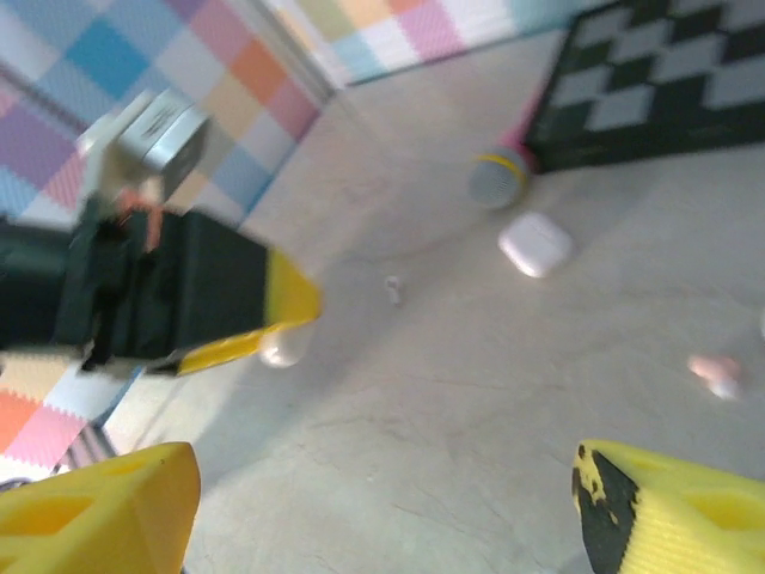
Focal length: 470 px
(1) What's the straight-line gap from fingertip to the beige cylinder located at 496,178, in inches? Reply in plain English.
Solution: Measured from the fingertips, the beige cylinder located at 496,178 is 14.3 in away.
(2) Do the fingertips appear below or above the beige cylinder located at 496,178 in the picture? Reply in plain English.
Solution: In the picture, the fingertips are below the beige cylinder located at 496,178.
